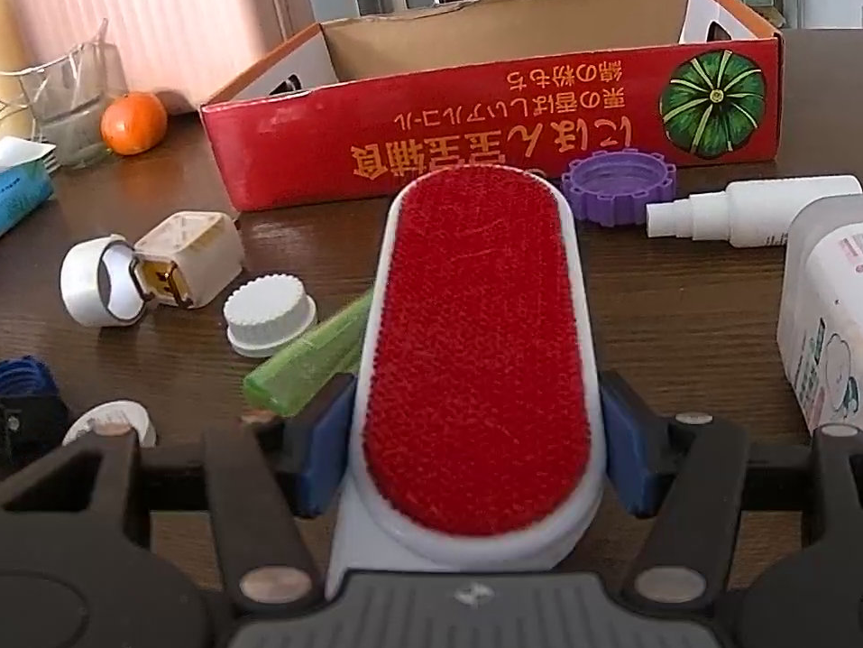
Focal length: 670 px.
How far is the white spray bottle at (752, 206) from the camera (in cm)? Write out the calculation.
Actual span: about 2.9 cm
Edge pixels: (751, 179), (755, 247)
Span in pixels = sqrt((755 - 751)^2 + (247 - 179)^2) = 68 px
Distance from the camera = focal length * actual span / span in pixels = 670 * 2.9 / 68 = 28.6 cm
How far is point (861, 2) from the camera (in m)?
1.328
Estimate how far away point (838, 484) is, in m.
0.071
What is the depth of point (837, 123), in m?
0.380
